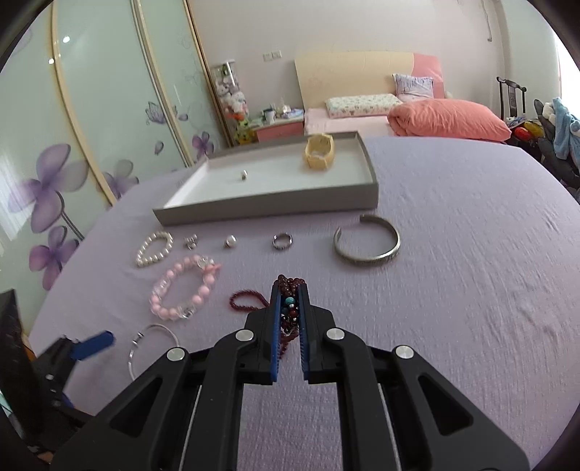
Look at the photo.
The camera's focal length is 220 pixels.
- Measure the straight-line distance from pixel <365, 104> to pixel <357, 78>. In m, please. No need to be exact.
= 0.4
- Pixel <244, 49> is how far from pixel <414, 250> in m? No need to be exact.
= 2.3
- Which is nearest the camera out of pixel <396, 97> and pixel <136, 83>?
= pixel <136, 83>
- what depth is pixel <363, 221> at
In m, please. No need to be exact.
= 0.2
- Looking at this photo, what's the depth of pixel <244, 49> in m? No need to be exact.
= 1.6
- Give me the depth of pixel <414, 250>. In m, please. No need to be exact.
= 0.2
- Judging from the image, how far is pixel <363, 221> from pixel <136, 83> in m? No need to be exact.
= 1.6
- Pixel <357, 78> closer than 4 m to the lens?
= yes
